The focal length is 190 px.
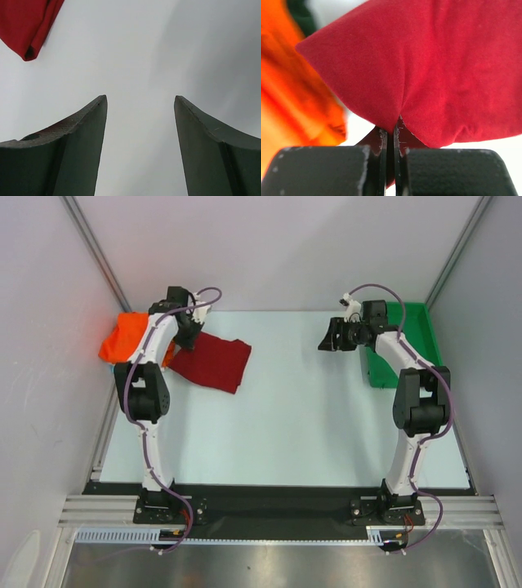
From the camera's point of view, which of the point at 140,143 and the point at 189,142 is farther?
the point at 140,143

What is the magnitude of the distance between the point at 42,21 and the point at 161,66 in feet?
0.83

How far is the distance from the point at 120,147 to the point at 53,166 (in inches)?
10.28

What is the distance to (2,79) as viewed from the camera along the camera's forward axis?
0.48m

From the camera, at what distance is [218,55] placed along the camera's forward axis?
24.2 cm

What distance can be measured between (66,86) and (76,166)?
1.015 feet

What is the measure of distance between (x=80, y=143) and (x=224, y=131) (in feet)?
0.21

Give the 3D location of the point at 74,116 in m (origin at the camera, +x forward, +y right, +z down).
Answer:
(0.108, -0.030, 0.009)

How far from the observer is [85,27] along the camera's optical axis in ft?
1.13

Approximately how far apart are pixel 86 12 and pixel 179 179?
31.2 centimetres

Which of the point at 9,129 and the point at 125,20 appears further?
the point at 9,129

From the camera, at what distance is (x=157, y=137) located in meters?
0.29

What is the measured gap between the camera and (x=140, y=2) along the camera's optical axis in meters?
0.29

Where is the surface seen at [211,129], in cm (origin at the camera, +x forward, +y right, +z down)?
(8.2, 3.4, 1.3)

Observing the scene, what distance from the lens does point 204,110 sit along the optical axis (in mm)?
255

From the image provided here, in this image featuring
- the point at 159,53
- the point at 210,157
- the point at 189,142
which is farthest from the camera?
the point at 159,53

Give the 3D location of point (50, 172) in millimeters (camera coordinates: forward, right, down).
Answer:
(67, -27, 25)

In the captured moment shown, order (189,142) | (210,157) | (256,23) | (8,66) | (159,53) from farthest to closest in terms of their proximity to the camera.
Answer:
(8,66)
(159,53)
(256,23)
(189,142)
(210,157)

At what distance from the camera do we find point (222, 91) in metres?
0.24

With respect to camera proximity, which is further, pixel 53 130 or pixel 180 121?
pixel 180 121

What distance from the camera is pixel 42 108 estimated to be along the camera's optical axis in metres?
0.41

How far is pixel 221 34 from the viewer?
0.782ft

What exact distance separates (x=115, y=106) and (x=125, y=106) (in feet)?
0.07
